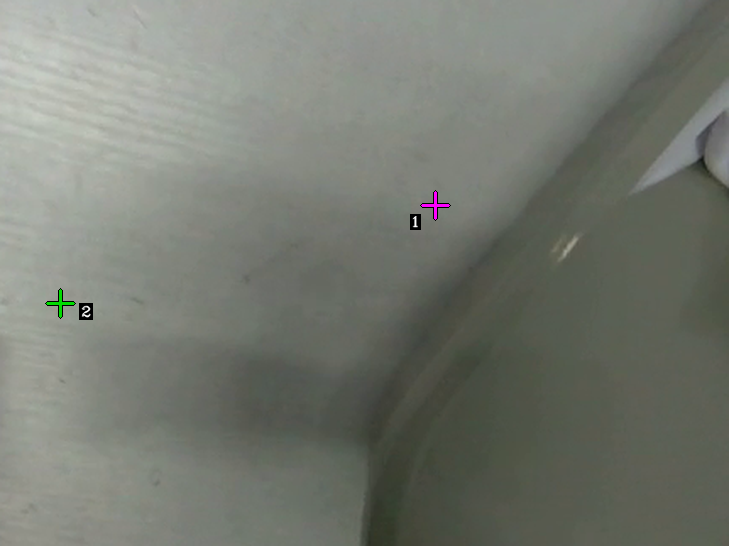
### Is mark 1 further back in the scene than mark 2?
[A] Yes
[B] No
[A]

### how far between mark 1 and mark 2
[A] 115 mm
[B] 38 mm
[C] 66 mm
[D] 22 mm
[A]

